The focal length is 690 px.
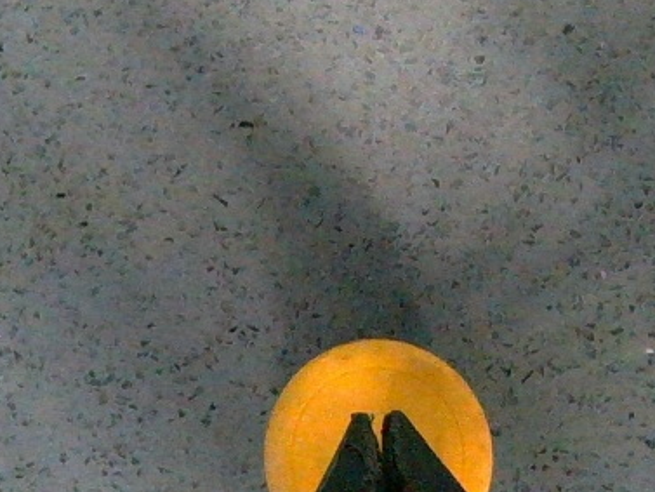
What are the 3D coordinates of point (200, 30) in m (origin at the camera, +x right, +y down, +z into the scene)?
(-0.038, -0.065, 0.212)

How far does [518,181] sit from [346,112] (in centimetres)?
5.3

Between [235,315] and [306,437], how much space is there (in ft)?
0.266

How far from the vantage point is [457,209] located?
0.636 ft

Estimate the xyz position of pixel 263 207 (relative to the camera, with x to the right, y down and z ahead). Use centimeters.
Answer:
(-1.8, -1.1, 19.6)

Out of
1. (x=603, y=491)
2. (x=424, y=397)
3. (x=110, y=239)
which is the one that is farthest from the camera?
(x=110, y=239)

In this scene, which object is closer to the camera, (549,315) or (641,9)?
(549,315)

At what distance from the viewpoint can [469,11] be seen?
21.1 centimetres

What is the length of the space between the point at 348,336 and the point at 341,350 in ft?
0.231

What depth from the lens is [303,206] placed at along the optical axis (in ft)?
0.642

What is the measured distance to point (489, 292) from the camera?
187mm

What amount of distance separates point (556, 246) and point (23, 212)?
150 mm

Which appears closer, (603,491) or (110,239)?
(603,491)

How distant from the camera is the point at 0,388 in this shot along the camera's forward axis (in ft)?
0.605

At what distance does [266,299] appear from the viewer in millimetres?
189

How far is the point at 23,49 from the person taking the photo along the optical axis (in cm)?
21.2

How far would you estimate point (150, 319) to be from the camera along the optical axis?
0.618ft

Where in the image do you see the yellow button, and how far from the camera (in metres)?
(320,416), 0.111 metres
